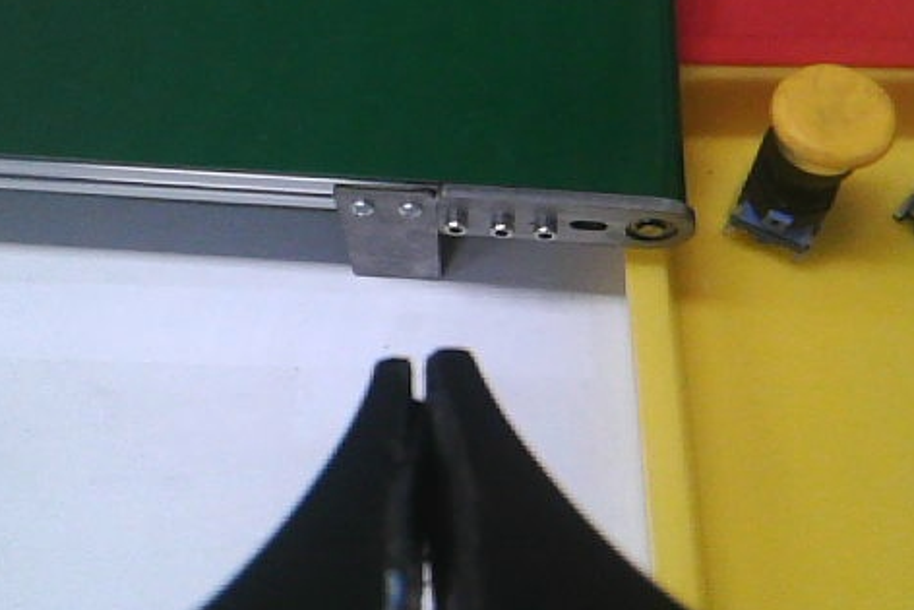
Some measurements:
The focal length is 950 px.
> Rotate the picture 90 degrees clockwise: which edge, top or bottom, is the yellow button @ (x=833, y=115) now closer to?
[A] top
[B] bottom
[B] bottom
> For a person standing where the camera is and facing the same way, which hand, right or left, is farther from the yellow button @ (x=833, y=115)?
[A] right
[B] left
[B] left
